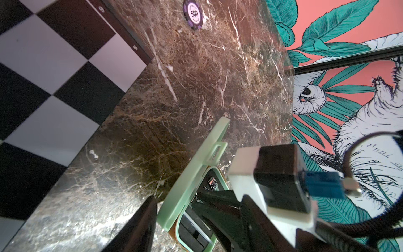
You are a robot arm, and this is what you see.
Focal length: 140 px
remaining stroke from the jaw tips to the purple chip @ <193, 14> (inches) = 7.8
